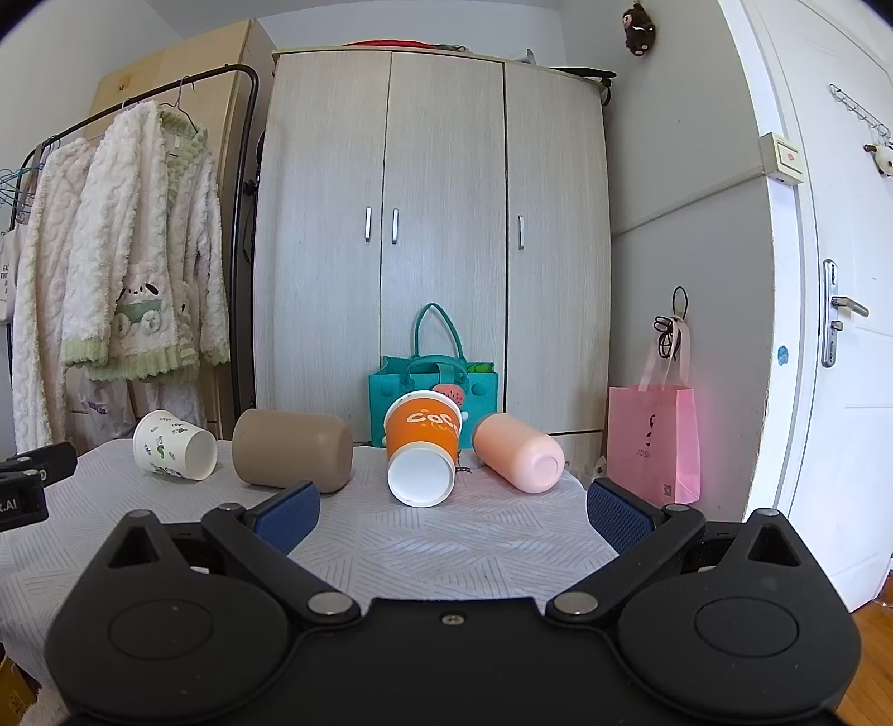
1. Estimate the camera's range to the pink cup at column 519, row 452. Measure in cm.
38.3 centimetres
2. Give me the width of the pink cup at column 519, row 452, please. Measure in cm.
5.8 centimetres
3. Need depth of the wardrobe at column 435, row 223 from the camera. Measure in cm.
107.0 centimetres
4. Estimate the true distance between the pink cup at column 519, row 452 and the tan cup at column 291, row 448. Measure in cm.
21.0 centimetres
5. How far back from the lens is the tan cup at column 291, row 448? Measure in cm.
35.3 centimetres
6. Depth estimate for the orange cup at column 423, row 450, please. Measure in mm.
349 millimetres
